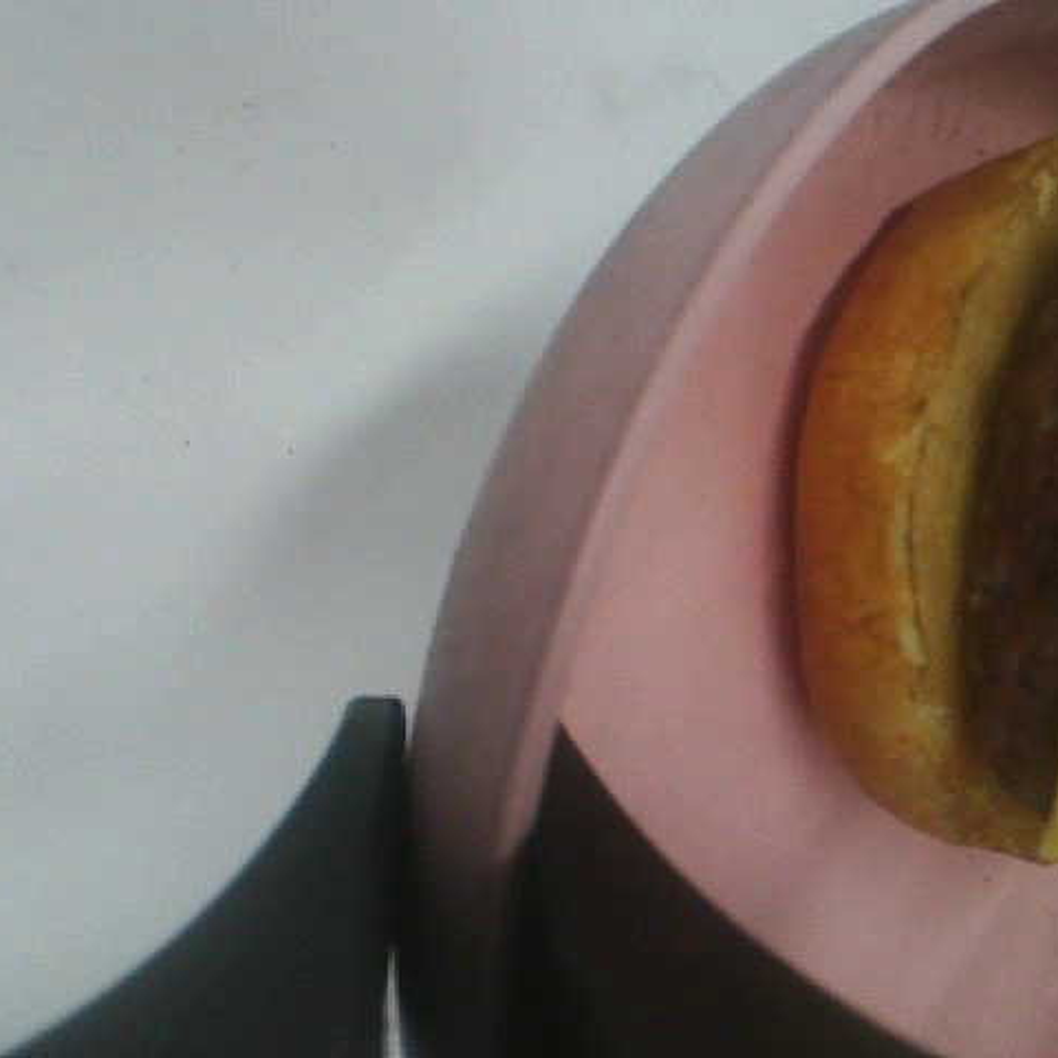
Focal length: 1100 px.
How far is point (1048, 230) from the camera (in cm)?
13.2
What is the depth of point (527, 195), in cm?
33.0
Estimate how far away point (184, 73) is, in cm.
27.1
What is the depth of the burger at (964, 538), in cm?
13.9
